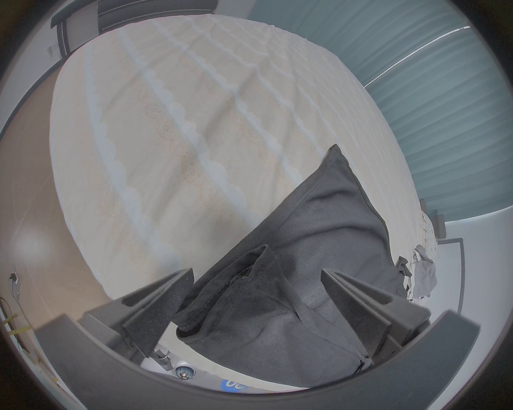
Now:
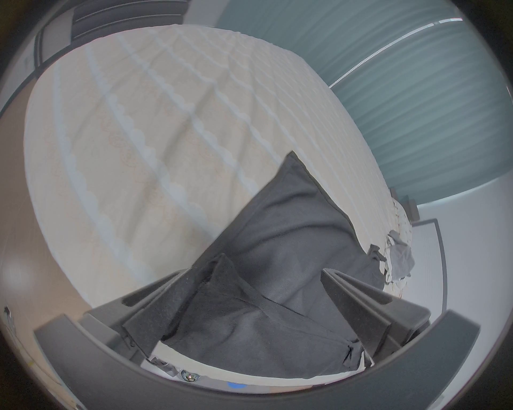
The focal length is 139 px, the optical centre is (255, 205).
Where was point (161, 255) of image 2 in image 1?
[192, 240]
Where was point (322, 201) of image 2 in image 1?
[362, 202]
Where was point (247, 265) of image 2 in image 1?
[285, 262]
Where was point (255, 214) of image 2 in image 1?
[298, 206]
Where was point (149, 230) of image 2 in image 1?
[181, 210]
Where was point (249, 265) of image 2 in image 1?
[287, 262]
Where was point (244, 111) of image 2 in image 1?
[287, 98]
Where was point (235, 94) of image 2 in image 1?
[277, 82]
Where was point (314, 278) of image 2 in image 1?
hidden
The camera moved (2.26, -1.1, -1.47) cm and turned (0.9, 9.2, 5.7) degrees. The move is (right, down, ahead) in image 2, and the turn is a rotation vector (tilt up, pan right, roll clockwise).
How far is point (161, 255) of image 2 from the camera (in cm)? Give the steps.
Same point in image 1: (192, 240)
Lens distortion: too large to triangulate
Depth by eye ≈ 10.9 cm
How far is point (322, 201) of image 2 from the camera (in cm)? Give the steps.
Same point in image 1: (362, 202)
Lens distortion: too large to triangulate
Depth by eye ≈ 24.5 cm
